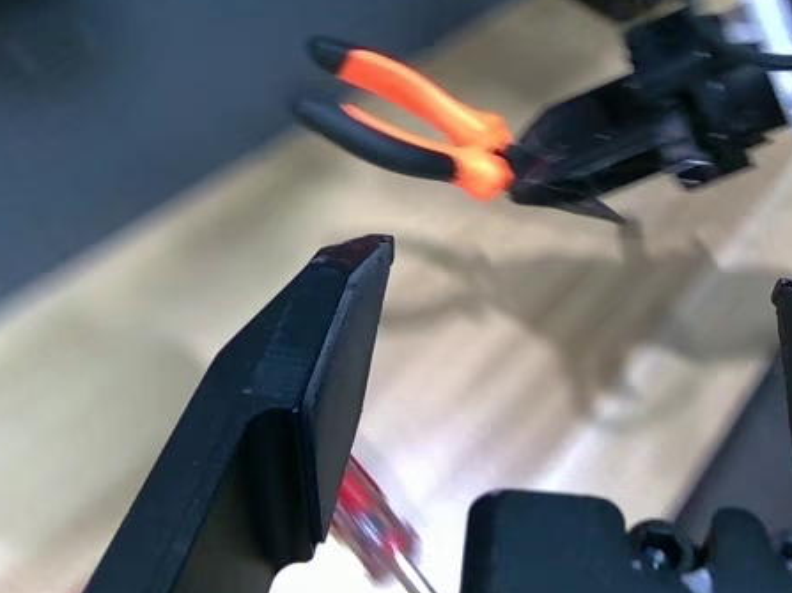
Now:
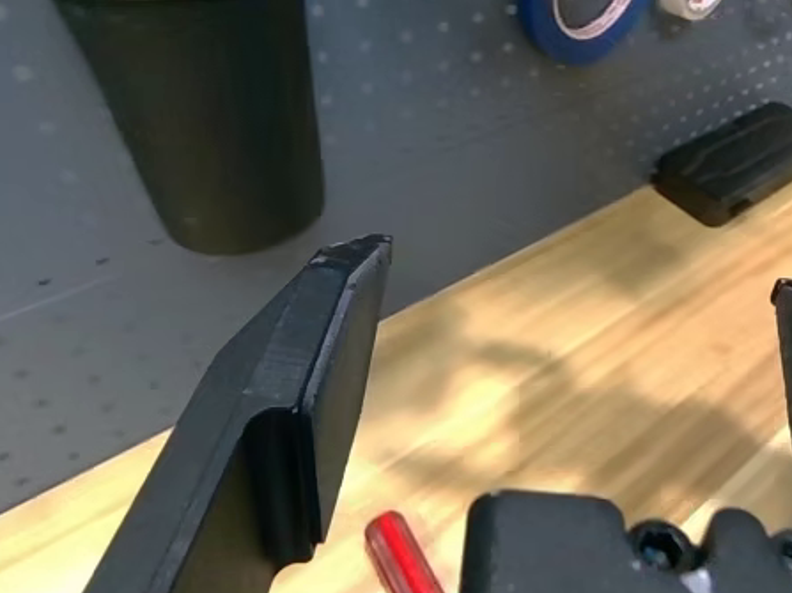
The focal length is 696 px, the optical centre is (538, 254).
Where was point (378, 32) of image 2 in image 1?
out of view
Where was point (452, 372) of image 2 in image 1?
[345, 225]
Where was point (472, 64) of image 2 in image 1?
out of view
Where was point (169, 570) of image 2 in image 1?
on the gripper
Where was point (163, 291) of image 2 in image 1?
out of view
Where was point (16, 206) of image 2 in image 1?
out of view
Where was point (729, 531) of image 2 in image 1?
on the gripper
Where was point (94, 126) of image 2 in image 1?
out of view
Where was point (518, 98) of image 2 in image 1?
out of view
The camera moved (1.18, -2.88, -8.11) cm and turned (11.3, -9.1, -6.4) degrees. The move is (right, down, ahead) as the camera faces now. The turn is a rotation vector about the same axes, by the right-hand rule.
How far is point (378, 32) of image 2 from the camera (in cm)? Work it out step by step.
Same point in image 1: out of view, so can't triangulate
Depth ≈ 35.6 cm
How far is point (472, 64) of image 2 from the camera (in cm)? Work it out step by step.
Same point in image 1: out of view, so can't triangulate
Depth ≈ 41.2 cm
